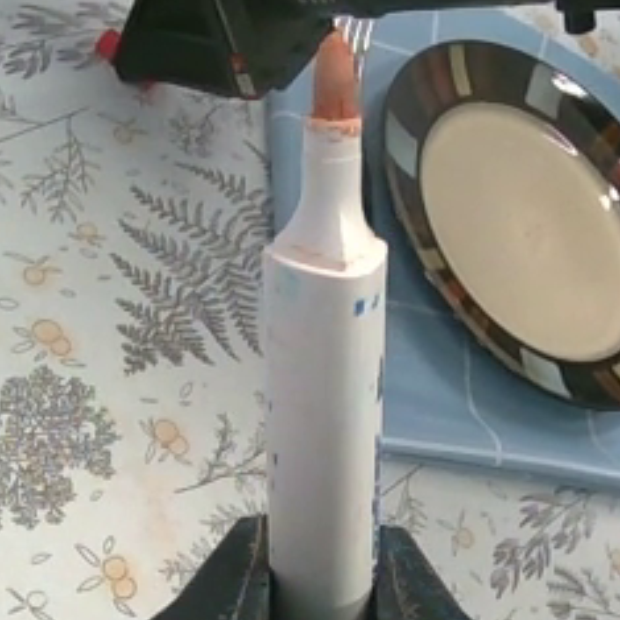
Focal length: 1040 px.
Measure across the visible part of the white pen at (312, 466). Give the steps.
Actual span: about 1.2 cm
Endpoints: (267, 466), (375, 466)
Span in pixels = 375 - 267 = 108 px
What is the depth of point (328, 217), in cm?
9.9
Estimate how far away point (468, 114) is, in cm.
56.7
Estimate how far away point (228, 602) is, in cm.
10.7
